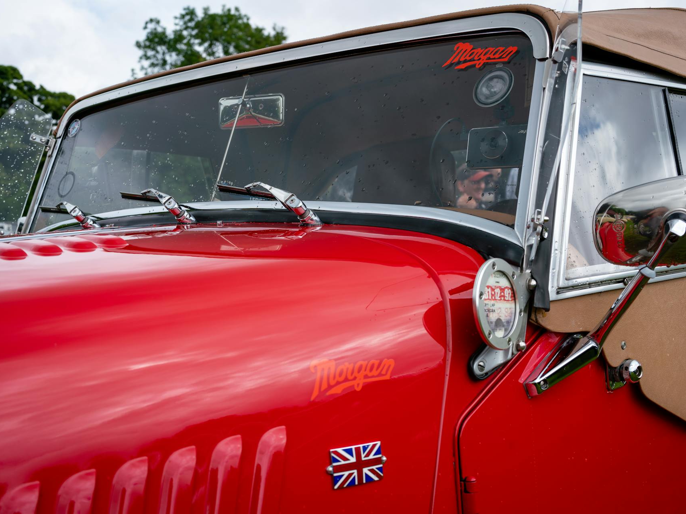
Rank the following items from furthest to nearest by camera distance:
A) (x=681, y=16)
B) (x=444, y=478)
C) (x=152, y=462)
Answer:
(x=681, y=16) → (x=444, y=478) → (x=152, y=462)

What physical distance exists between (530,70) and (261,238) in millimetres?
839

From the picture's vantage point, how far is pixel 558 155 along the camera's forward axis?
5.06ft

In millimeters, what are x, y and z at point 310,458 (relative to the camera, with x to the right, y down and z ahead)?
(-57, 353, 1124)

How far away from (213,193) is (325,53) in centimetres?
60

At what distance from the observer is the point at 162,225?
80.3 inches

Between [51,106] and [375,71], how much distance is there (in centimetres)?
2466

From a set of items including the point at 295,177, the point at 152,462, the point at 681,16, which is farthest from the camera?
the point at 681,16

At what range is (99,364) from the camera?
100 centimetres

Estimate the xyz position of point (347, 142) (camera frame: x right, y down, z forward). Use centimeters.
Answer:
(1, -36, 203)

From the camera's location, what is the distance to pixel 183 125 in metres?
2.45

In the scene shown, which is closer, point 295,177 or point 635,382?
point 635,382

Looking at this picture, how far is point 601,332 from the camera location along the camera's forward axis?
56.4 inches

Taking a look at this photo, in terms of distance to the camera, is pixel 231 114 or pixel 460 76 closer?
pixel 460 76

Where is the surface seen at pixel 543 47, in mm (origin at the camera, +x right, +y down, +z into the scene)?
(525, -550, 1671)

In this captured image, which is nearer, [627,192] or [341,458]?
[341,458]

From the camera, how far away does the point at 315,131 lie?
2.09m

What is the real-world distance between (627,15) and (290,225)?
1350 mm

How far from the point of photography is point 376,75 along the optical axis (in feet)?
6.62

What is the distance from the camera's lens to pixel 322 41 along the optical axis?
2.15m

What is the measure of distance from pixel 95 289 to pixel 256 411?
1.18ft

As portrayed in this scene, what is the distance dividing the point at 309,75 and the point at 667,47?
119 centimetres

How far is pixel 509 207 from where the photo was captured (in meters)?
1.63
